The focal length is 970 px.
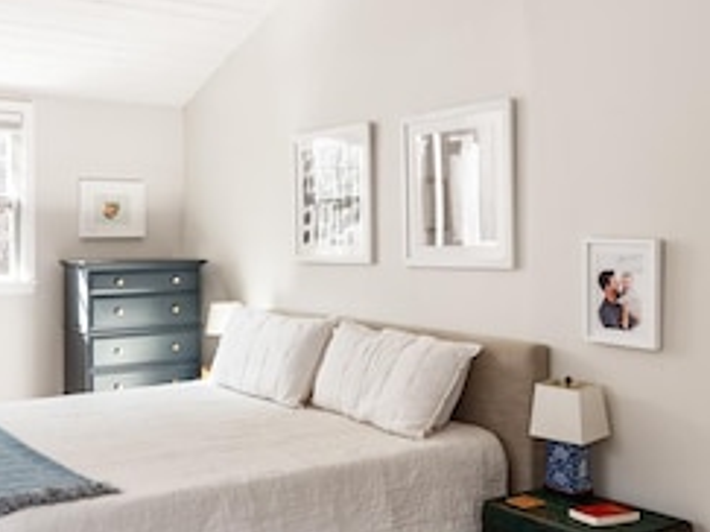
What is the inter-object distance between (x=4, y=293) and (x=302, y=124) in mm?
2036

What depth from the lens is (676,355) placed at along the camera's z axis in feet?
10.7

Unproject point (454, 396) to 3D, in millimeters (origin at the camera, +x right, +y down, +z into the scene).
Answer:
(371, 488, 3703)

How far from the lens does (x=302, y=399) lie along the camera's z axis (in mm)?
4199

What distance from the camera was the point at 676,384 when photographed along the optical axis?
3.25 metres

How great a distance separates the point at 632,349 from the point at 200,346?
2.98m

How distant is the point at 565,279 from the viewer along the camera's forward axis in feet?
11.8

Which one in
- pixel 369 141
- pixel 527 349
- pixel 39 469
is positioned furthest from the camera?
pixel 369 141

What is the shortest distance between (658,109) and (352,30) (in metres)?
1.77

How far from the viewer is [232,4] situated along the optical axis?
503 cm

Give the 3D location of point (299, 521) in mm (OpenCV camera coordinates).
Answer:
(-178, 802, 3072)

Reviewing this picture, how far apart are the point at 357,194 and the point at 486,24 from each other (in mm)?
1075

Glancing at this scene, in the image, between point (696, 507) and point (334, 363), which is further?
point (334, 363)

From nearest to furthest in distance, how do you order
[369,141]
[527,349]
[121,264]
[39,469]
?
1. [39,469]
2. [527,349]
3. [369,141]
4. [121,264]

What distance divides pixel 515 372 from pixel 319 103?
1846mm

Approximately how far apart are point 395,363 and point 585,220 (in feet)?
3.03

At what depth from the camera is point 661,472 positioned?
3308 millimetres

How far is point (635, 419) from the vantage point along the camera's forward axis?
338cm

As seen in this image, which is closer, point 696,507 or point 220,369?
point 696,507

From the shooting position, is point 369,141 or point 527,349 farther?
point 369,141

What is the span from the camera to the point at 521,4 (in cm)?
372

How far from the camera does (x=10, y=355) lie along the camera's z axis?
5.55 m

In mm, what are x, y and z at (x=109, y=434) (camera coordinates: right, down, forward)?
(-913, 621, 3587)
